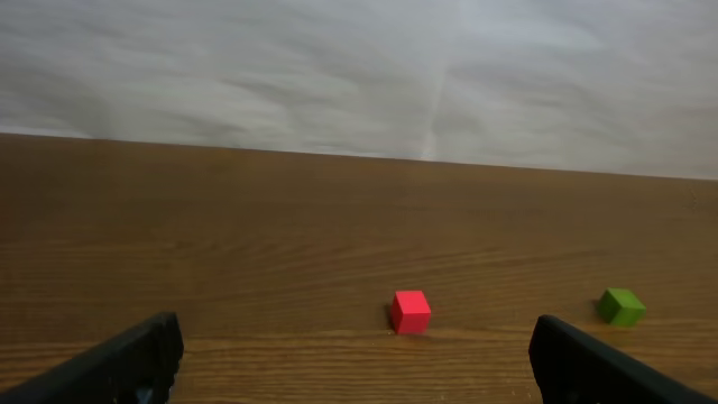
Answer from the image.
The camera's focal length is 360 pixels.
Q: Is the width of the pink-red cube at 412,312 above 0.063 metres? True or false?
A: False.
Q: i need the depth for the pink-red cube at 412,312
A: 0.312 metres.
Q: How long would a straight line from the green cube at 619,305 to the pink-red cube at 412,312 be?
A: 0.220 metres.
